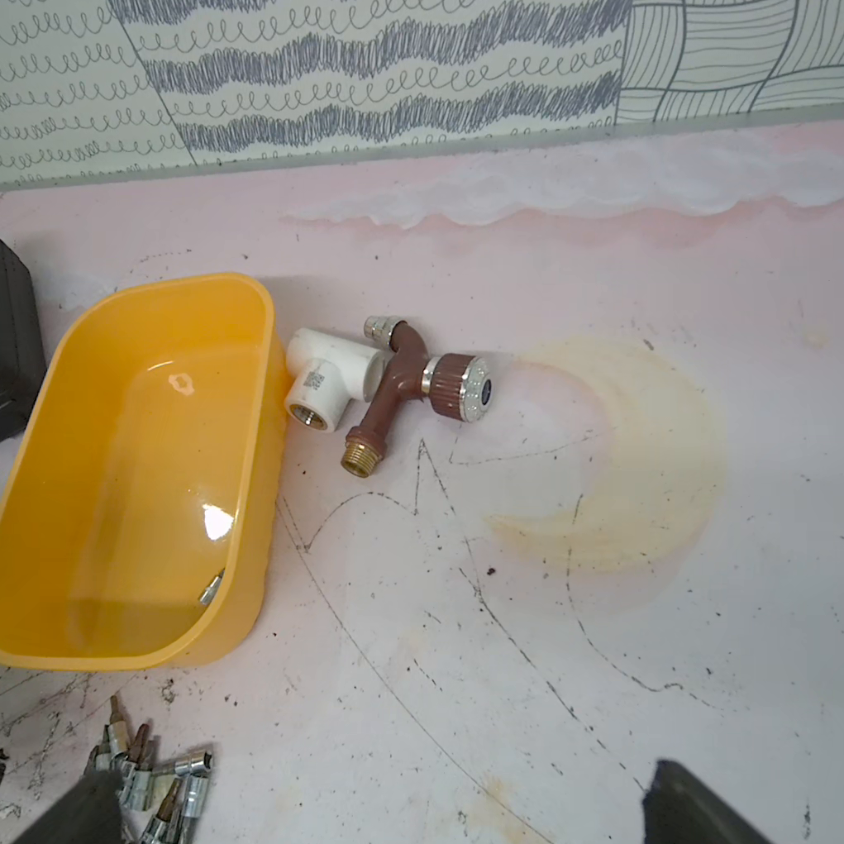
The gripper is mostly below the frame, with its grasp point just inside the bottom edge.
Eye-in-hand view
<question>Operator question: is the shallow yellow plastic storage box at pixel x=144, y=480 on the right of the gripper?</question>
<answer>Nope.</answer>
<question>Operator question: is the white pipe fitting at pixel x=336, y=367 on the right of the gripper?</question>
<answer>Nope.</answer>
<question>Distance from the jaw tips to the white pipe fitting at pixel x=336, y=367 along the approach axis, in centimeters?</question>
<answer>Roughly 29.3cm.</answer>
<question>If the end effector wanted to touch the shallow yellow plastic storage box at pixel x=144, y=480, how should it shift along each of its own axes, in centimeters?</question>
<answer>Left 17.0cm / down 9.3cm / forward 29.3cm.</answer>
